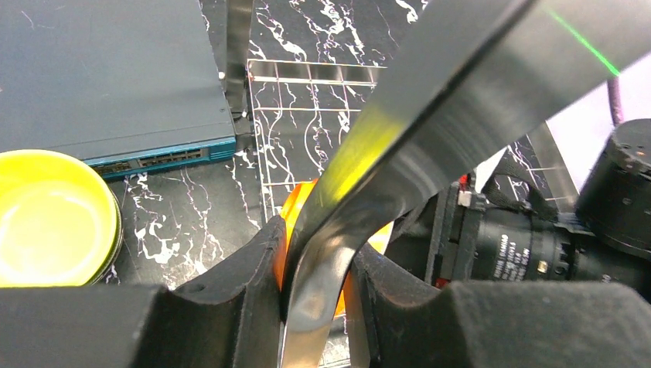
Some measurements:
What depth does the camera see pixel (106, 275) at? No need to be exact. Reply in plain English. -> Its depth is about 288 mm.
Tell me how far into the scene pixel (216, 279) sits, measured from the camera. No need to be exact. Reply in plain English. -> Its depth is about 81 mm.
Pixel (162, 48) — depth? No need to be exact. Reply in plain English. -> 331 mm.
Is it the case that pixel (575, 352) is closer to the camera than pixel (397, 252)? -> Yes.
